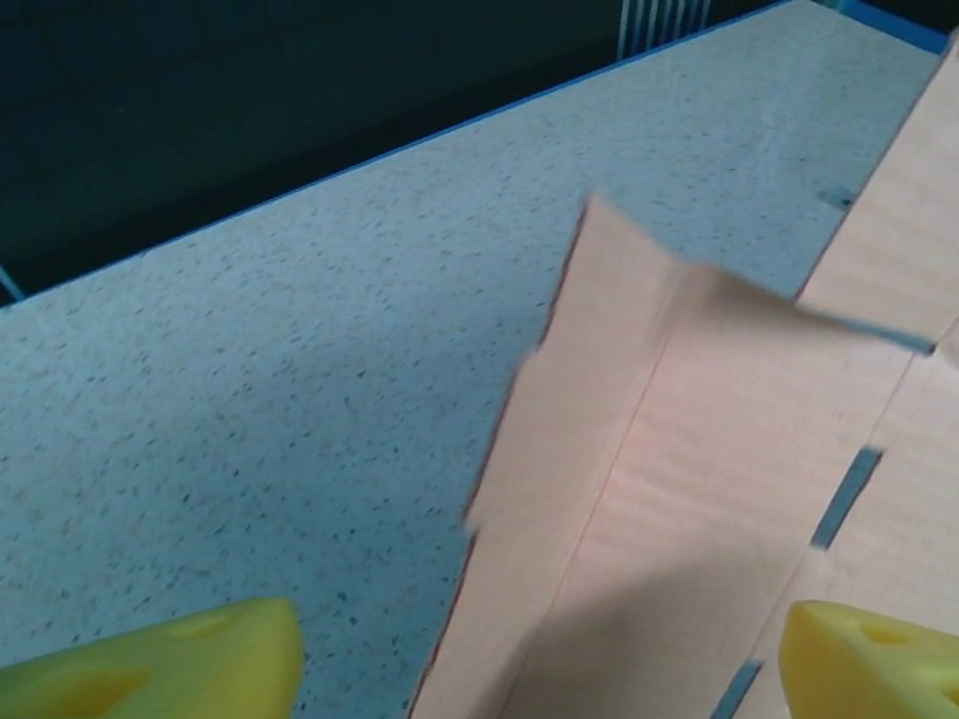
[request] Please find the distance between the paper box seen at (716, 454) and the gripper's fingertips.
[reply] 3.9 centimeters
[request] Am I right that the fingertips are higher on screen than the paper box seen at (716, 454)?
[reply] no
